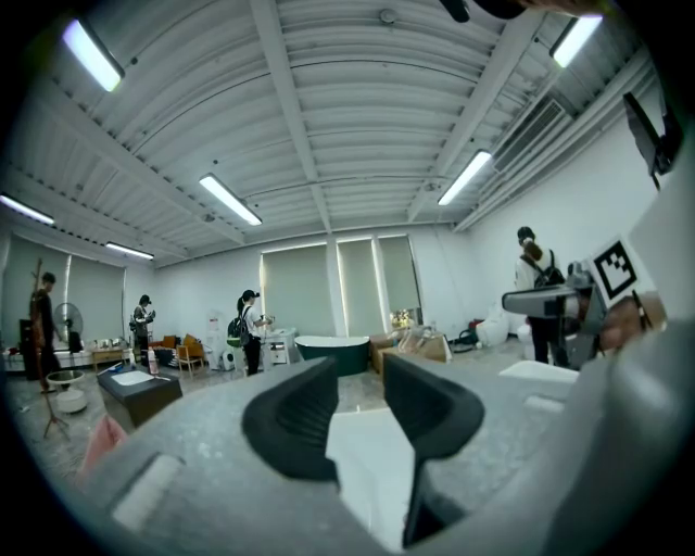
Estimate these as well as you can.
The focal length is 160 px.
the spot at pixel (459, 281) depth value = 420 centimeters
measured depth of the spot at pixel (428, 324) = 400 centimeters
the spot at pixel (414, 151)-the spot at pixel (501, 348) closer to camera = The spot at pixel (414, 151)
